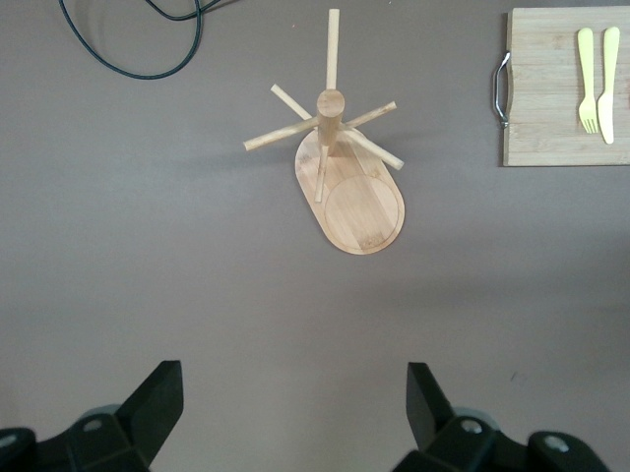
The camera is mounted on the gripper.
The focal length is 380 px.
The image puts the rack at pixel <345, 167> at a depth of 60.9 cm.
The z-distance from the camera to the spot at pixel <591, 363> is 65.1 cm.
As far as I can tell, the spot at pixel <476, 93> is 60.8 cm from the camera.
Straight-line distance, the rack at pixel <345, 167> to the spot at pixel <591, 363>: 54.0 cm.
The spot at pixel <555, 345> has a depth from the camera of 64.8 cm.
The estimated depth of the spot at pixel <322, 115> from the camera is 33.3 cm.
